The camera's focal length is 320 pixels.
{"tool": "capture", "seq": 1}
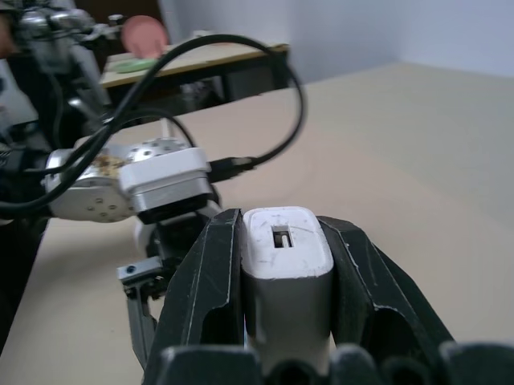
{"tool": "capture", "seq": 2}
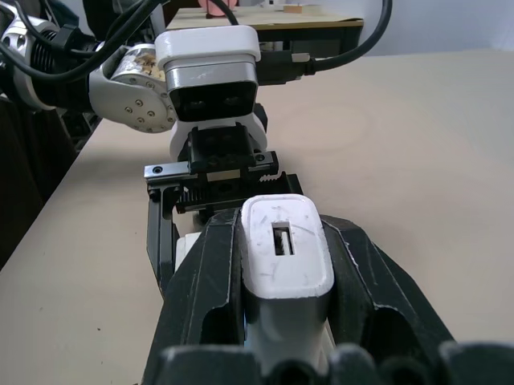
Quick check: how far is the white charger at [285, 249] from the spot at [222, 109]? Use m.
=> About 0.111 m apart.
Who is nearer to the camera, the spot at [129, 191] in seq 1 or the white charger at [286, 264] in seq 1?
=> Closer: the white charger at [286, 264] in seq 1
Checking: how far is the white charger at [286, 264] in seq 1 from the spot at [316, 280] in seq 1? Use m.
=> Around 0.008 m.
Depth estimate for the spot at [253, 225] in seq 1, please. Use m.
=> 0.086 m or so.
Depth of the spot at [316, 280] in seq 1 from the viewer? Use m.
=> Roughly 0.071 m.
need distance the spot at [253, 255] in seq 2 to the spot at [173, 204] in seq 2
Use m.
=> That's roughly 0.106 m.
